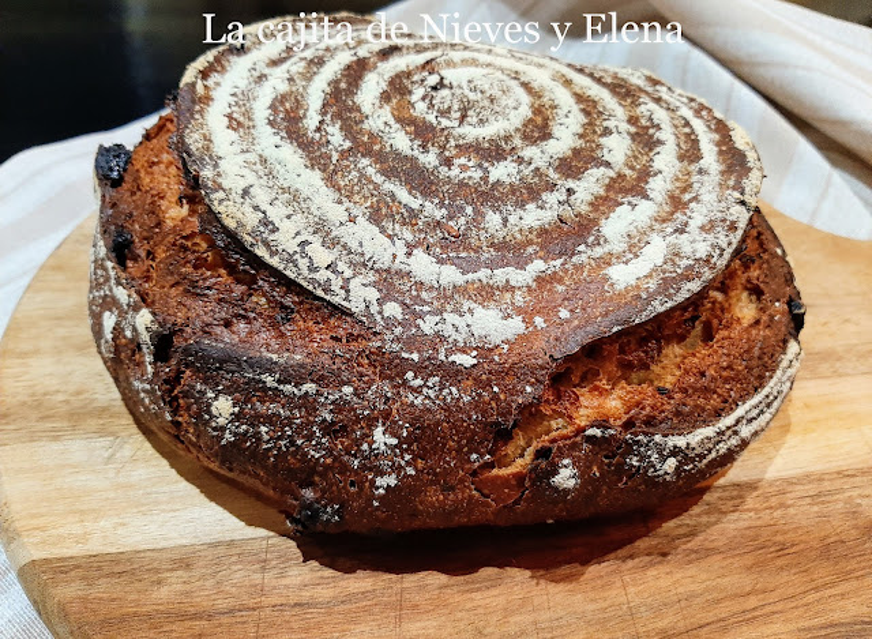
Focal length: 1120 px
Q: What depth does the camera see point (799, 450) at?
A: Approx. 374 mm.
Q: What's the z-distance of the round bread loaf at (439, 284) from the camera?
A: Approx. 325 mm.
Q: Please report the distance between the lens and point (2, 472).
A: Approx. 346 mm.
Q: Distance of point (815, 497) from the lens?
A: Approx. 360 mm.
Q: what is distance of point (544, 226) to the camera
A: Approx. 340 mm.
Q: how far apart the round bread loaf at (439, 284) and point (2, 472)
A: Approx. 147 mm.
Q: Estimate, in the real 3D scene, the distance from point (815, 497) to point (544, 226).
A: Approx. 125 mm.
